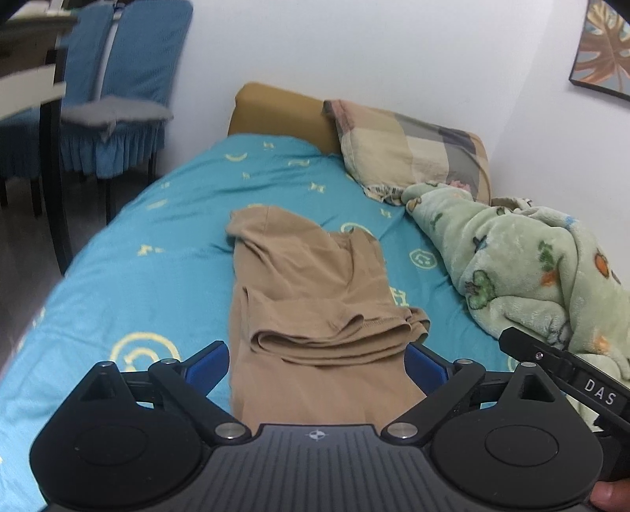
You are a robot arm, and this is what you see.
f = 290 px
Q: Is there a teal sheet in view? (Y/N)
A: Y
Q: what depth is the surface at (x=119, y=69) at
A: 78.3 cm from the camera.
